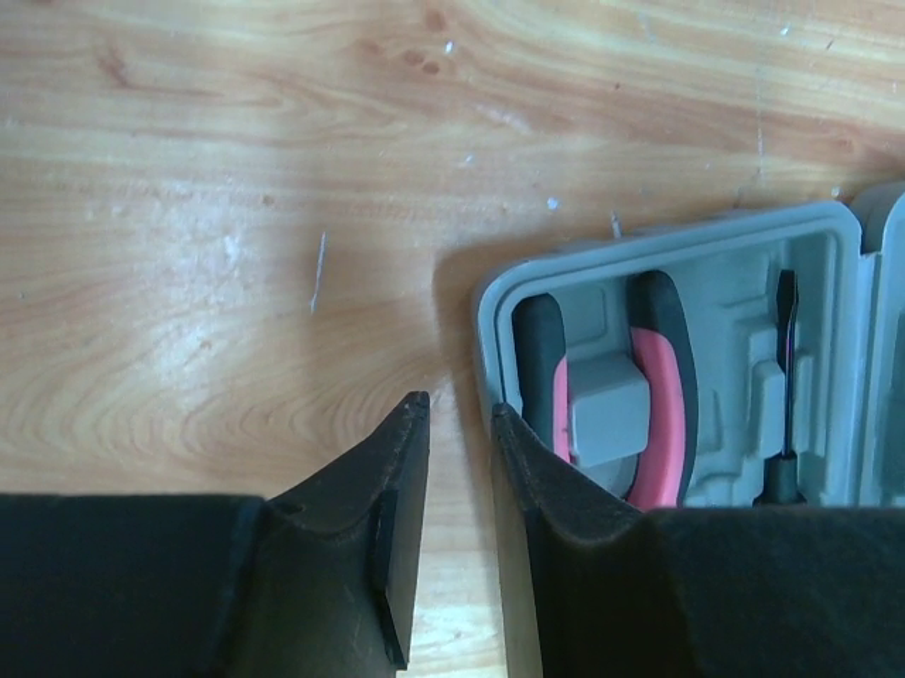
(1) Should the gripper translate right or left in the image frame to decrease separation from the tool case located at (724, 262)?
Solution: right
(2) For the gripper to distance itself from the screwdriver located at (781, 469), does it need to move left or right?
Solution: left
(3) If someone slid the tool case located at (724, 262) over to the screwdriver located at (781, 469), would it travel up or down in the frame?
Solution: down
